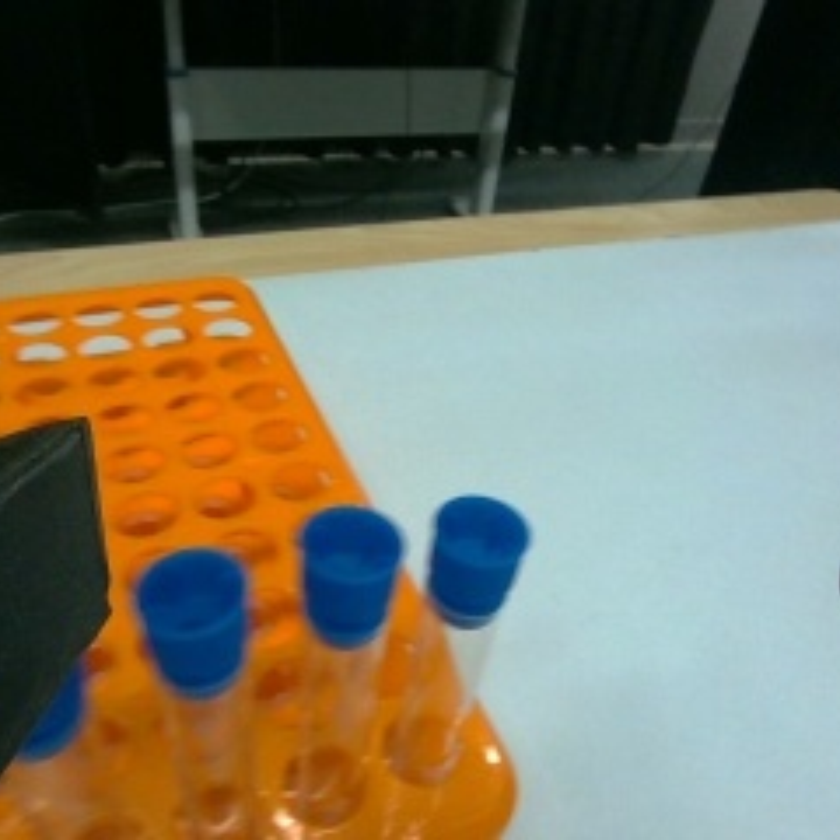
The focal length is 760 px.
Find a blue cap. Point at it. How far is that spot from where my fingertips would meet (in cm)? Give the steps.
Where the fingertips would meet: pixel (467, 471), depth ≈ 11.4 cm
Blue cap: pixel (348, 540), depth ≈ 11.9 cm
Forward = object depth - fingertip depth = 11.9 - 11.4 = 0.5 cm
Right of the fingertips ≈ -1.8 cm
Down from the fingertips ≈ 1.1 cm
Straight-line distance = sqrt(forward^2 + right^2 + down^2) = sqrt(0.5^2 + (-1.8)^2 + 1.1^2) = 2.2 cm
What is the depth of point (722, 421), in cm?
35.9
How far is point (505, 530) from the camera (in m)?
0.129
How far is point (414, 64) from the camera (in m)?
2.071
